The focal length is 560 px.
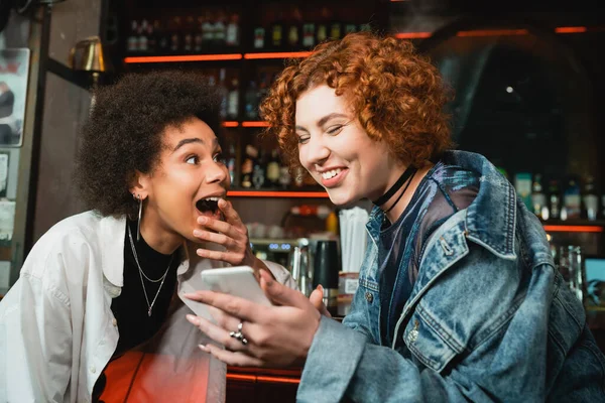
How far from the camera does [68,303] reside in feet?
4.95

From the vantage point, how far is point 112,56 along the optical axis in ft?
15.3

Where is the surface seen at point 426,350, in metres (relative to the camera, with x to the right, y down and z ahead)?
(0.22, 0.26, 0.98)

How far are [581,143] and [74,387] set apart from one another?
12.8 feet

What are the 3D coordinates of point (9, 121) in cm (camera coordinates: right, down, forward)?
(-177, -48, 338)

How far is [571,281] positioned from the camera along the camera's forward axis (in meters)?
2.29

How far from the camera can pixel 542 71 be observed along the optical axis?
14.0 feet

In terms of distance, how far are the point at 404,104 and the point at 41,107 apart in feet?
9.46

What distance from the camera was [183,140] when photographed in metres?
1.71

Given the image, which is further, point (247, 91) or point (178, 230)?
point (247, 91)

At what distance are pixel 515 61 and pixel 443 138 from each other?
3417 mm

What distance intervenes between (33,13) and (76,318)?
2.61 metres

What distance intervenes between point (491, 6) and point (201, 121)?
335 centimetres

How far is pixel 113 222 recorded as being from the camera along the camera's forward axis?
5.71ft

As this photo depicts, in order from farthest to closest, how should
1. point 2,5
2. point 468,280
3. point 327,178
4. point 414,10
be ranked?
point 414,10 > point 2,5 > point 327,178 > point 468,280

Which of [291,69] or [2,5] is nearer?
[291,69]

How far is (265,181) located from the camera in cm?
448

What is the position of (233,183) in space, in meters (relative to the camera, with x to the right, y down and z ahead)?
(-0.55, -0.14, 4.42)

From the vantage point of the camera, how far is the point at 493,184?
1030mm

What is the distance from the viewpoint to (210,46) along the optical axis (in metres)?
4.57

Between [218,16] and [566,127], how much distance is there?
294 cm

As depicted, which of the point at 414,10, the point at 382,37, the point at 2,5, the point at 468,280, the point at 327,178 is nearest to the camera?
the point at 468,280

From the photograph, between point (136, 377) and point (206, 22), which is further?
point (206, 22)
